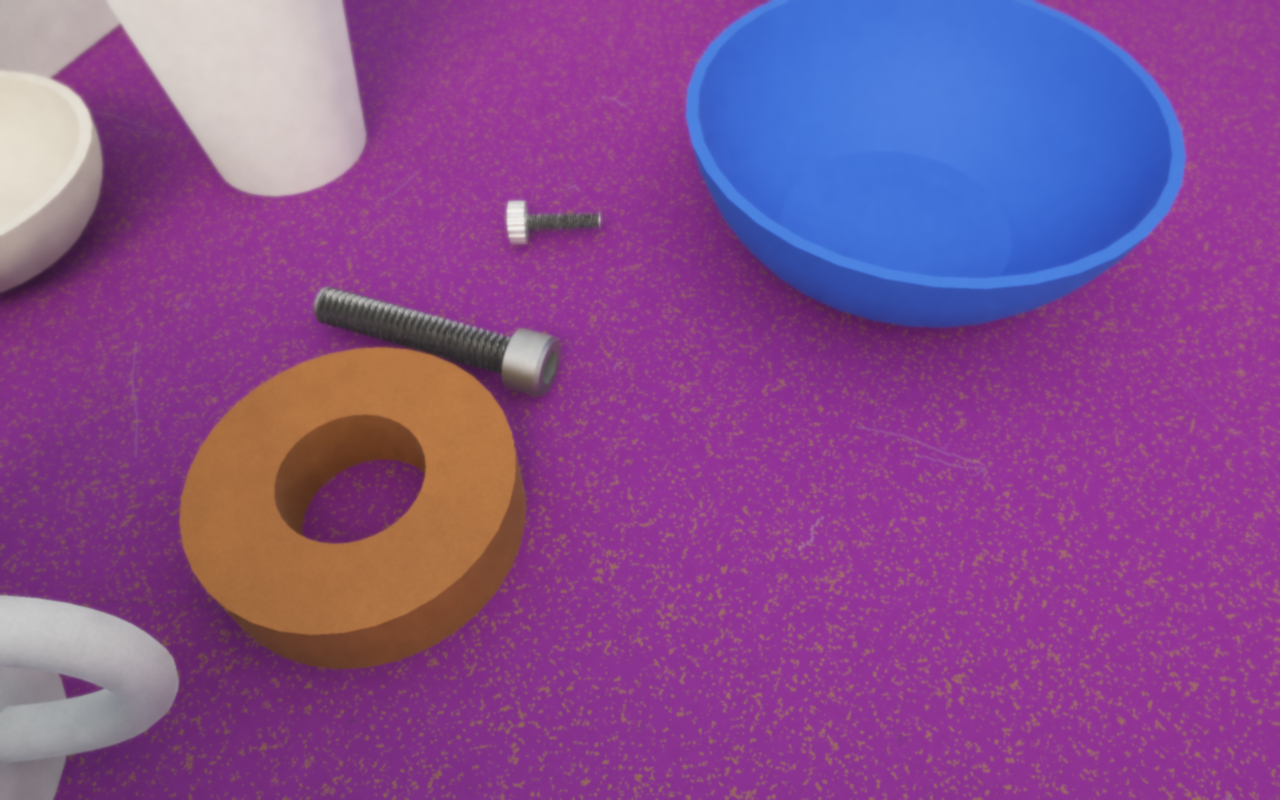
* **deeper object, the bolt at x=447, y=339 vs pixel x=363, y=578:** The bolt at x=447, y=339.
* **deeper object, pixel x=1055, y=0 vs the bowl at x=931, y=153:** Pixel x=1055, y=0.
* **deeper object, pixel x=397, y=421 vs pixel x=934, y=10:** Pixel x=934, y=10.
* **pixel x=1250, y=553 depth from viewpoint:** 20 cm.
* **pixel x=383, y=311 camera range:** 23 cm.
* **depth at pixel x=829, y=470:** 22 cm.
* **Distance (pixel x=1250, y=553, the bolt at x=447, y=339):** 19 cm.
